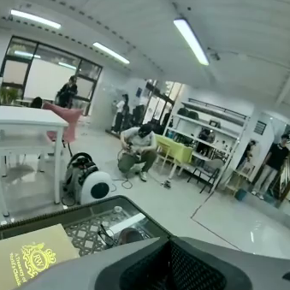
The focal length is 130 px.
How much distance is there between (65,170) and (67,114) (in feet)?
2.639

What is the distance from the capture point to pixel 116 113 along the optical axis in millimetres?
5372

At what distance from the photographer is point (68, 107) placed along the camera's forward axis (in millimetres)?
2821

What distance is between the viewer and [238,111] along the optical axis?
21.850 feet

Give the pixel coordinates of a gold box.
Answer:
(24, 261)

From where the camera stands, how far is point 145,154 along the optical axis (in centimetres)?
218.2

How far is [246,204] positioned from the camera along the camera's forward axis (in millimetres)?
2381

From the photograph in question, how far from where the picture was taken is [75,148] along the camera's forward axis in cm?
267.3

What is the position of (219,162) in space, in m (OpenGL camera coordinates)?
(1.630, -0.349, -2.533)

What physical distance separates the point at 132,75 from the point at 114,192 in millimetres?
5165

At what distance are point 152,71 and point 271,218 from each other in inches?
228.11

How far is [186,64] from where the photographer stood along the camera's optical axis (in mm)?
3283

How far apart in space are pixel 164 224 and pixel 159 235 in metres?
1.065

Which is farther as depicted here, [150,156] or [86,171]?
[150,156]

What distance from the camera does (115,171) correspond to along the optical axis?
7.167ft

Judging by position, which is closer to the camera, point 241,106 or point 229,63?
point 229,63

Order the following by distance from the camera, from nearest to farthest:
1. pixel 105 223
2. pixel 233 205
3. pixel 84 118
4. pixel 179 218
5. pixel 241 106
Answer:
pixel 105 223, pixel 179 218, pixel 233 205, pixel 84 118, pixel 241 106

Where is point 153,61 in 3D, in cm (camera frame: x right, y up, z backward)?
(20.5, 268.1, -396.7)
